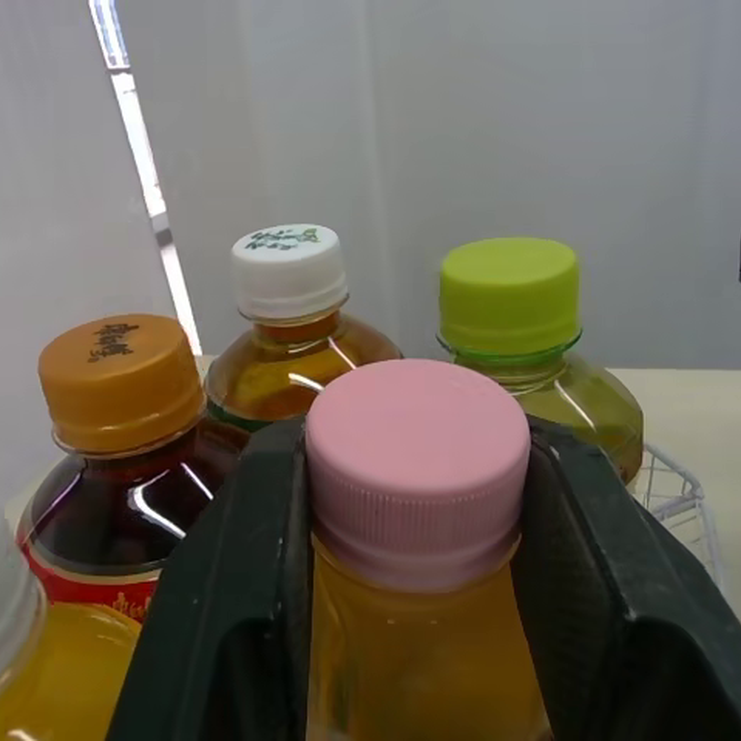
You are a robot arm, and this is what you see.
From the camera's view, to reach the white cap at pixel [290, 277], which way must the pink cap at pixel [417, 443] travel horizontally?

Left.

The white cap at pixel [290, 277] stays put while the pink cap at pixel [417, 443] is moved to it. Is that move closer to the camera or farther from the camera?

Farther.

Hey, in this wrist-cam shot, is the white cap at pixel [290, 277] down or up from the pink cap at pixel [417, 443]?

Up.

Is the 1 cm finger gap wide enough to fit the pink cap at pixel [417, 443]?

Nope.

